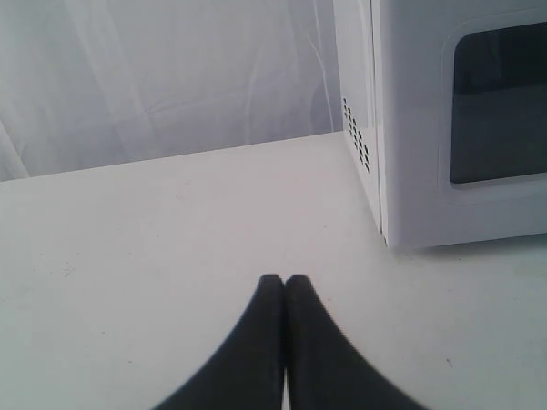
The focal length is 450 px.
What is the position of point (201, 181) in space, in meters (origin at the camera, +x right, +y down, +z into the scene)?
(-0.088, -0.029, 0.546)

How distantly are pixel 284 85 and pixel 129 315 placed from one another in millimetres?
362

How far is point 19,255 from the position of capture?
0.500m

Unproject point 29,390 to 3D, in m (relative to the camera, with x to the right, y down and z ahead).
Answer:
(-0.196, 0.149, 0.371)

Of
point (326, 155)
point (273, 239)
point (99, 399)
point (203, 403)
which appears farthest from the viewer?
point (326, 155)

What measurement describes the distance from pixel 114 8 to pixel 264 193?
297mm

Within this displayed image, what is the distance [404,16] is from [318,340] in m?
0.205

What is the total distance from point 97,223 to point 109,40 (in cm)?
24.0

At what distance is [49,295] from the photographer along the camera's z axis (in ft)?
1.464

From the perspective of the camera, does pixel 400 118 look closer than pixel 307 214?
Yes

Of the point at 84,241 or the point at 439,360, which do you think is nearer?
the point at 439,360

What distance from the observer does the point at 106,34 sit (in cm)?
57.1

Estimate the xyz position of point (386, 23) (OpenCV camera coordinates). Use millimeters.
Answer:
(61, -98, 239)

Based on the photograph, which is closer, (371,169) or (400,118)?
(400,118)

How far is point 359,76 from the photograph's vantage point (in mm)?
331

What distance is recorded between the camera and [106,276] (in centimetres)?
44.8

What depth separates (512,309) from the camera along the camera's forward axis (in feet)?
1.102

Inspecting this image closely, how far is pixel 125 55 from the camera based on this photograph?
0.589m

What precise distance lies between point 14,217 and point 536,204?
0.563 m

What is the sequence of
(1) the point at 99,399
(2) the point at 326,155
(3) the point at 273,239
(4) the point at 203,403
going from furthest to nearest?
(2) the point at 326,155 → (3) the point at 273,239 → (1) the point at 99,399 → (4) the point at 203,403

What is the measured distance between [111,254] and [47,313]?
78 millimetres

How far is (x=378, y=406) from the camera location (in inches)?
2.51

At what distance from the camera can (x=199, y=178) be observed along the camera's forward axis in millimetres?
553
